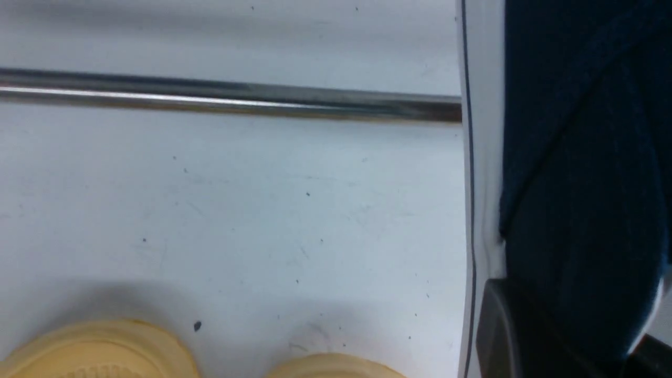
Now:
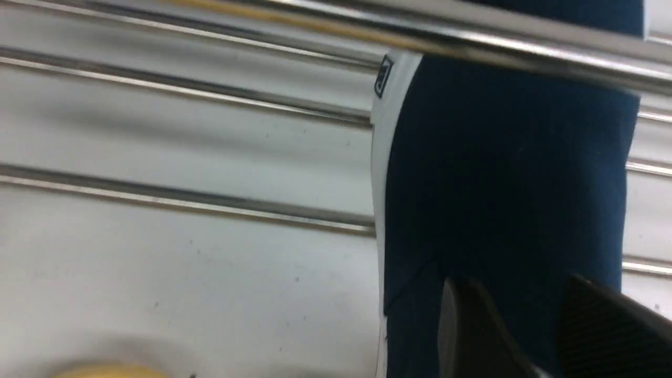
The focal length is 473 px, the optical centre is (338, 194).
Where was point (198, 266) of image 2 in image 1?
[187, 196]
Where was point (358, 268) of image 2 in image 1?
[379, 180]
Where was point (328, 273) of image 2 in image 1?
[344, 190]
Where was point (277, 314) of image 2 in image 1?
[287, 243]
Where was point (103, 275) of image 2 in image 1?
[76, 216]
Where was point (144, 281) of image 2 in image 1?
[125, 219]
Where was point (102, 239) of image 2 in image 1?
[69, 174]
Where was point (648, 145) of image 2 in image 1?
out of view
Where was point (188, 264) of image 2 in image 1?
[174, 194]
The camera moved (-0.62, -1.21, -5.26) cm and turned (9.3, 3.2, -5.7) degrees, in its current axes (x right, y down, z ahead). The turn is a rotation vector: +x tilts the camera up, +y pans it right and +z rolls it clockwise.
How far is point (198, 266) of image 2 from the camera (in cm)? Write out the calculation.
Same point in image 1: (187, 196)
Lens distortion: small
With the camera's turn undone = (187, 196) rotated by (-9.3, -3.2, 5.7) degrees = (152, 257)
Parallax in x = 152 − 198 = -46 px
Pixels from centre = 152 − 338 = -186 px
Depth = (focal length × move right − pixels from centre × move ahead) / parallax = (473 × (-0.62) − (-186) × (-5.26)) / (-46) = (-293.26 − 978.36) / (-46) = -1271.62 / (-46) = 27.6 cm
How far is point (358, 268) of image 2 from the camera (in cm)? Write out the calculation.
Same point in image 1: (379, 180)
Lens distortion: small
With the camera's turn undone = (379, 180) rotated by (-9.3, -3.2, 5.7) degrees = (350, 260)
Parallax in x = 350 − 358 = -8 px, too small to triangulate
Depth by eye ≈ 28.9 cm
